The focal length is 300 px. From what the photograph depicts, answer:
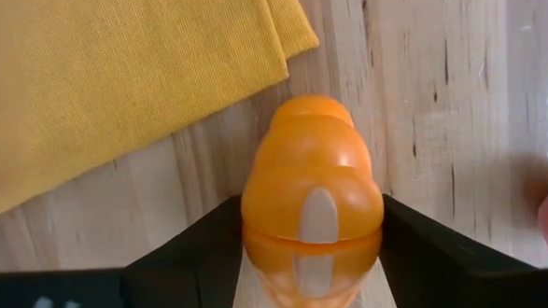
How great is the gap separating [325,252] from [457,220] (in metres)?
0.062

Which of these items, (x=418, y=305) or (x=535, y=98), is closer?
(x=418, y=305)

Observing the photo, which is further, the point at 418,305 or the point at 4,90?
the point at 4,90

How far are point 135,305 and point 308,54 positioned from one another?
85 mm

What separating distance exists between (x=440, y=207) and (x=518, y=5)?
71 millimetres

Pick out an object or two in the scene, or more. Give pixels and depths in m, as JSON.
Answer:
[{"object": "orange toy produce", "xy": [312, 217], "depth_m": 0.078}]

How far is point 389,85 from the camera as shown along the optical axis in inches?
3.96

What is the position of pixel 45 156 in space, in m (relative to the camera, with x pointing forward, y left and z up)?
(0.100, 0.075, -0.001)

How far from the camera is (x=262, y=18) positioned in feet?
0.284

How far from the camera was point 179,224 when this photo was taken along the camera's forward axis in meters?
0.113

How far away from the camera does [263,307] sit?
0.120m

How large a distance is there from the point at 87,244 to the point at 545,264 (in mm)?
175

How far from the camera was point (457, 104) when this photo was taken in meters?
0.101

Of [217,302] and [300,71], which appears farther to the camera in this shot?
[300,71]

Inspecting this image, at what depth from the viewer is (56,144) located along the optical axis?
99 millimetres

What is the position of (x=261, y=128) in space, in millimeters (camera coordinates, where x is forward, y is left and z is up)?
(105, 4, 9)

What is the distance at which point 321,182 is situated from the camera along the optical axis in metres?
0.078

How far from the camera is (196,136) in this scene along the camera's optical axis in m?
0.106
